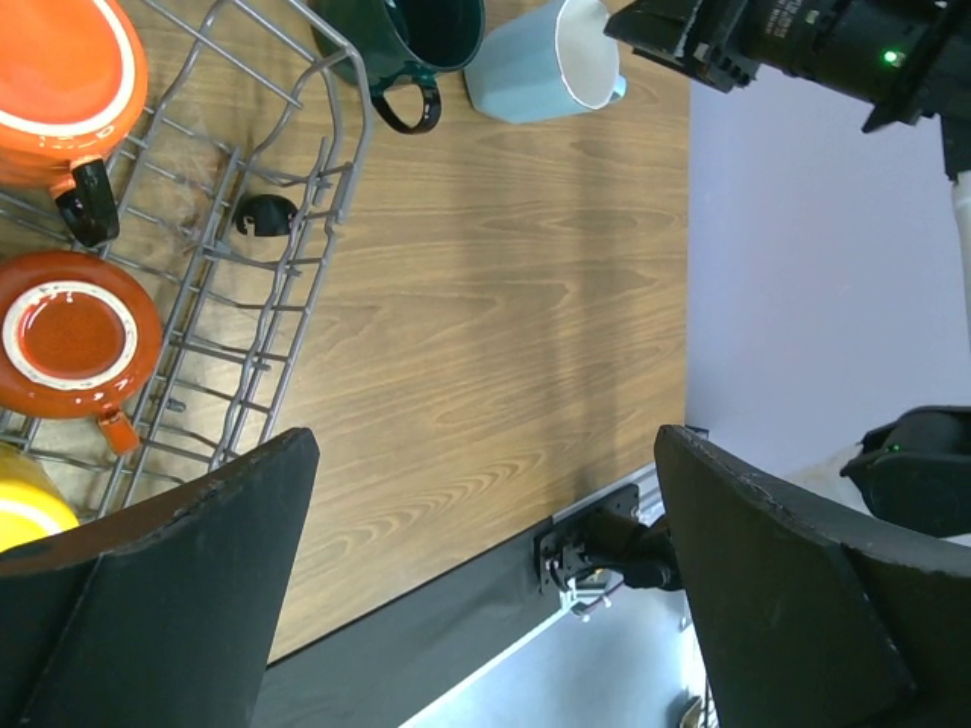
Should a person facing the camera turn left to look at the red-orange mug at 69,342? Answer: No.
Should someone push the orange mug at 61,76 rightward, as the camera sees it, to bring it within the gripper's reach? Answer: Yes.
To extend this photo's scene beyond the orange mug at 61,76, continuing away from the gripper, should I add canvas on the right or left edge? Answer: Left.
